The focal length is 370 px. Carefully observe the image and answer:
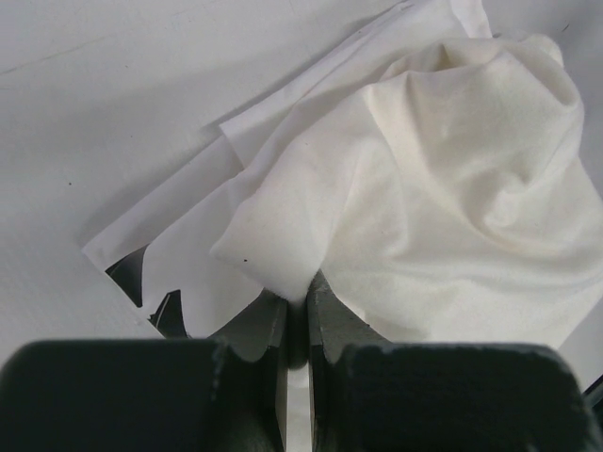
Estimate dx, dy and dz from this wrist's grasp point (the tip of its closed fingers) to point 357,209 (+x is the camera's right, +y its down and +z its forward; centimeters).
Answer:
(2.5, -2.7, 1.1)

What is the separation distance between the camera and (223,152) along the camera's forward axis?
8.55 inches

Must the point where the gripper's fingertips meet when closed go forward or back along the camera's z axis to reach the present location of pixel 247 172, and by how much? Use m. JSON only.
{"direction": "forward", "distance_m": 0.032}

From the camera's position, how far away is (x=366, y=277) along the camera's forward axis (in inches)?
6.49

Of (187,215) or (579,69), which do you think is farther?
(579,69)

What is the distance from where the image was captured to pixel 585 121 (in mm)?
331

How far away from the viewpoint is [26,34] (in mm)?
179

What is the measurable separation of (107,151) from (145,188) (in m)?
0.027

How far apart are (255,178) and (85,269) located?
0.359ft

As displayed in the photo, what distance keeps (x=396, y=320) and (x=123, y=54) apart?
0.196 metres

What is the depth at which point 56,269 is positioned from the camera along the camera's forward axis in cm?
19.6

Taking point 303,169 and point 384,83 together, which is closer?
point 303,169

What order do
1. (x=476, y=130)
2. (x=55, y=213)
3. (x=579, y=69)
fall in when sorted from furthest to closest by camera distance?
(x=579, y=69) → (x=55, y=213) → (x=476, y=130)

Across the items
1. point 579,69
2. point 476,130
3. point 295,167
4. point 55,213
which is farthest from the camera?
point 579,69

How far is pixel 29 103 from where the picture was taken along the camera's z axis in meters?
0.182

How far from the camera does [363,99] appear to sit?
6.67 inches

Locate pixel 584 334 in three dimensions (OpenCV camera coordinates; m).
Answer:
(0.285, 0.104, 0.369)

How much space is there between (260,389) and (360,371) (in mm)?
23

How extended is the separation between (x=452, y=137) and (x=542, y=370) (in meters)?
0.161

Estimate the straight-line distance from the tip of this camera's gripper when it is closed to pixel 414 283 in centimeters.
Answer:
5.9

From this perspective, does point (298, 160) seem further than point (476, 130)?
No

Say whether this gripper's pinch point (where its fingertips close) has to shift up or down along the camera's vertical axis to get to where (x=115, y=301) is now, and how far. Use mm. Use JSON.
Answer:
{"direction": "down", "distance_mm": 23}

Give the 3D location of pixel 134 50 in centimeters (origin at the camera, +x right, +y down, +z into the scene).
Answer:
(-9.0, -9.7, 19.6)

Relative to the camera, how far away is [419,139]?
17.7 centimetres

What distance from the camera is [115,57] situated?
193mm

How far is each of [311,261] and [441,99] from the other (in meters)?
0.106

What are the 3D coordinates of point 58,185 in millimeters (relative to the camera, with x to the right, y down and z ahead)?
(-128, -24, 192)
